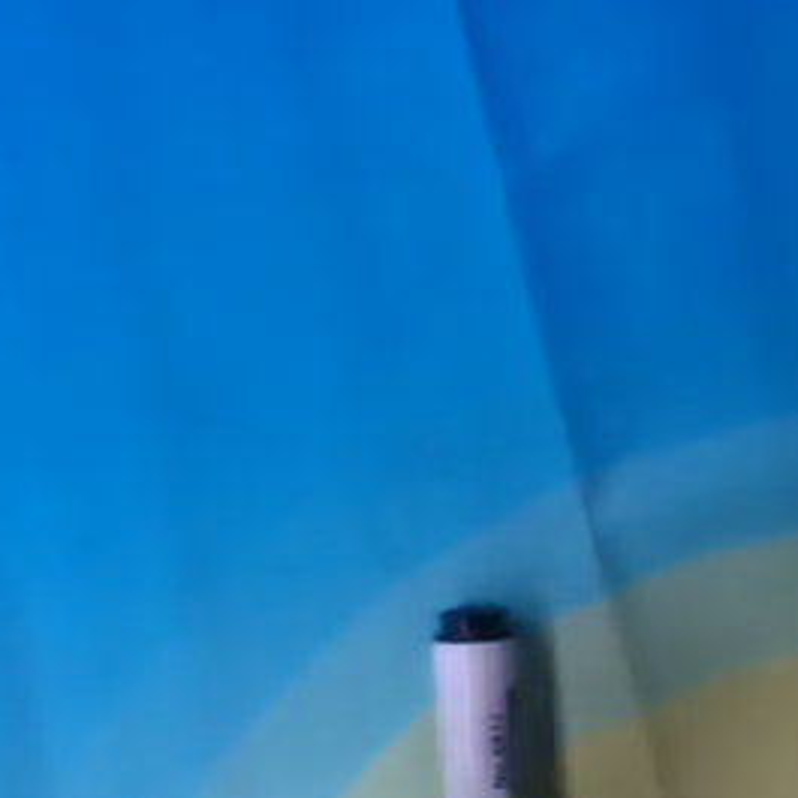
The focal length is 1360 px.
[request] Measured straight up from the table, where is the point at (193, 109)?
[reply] 0.0 cm
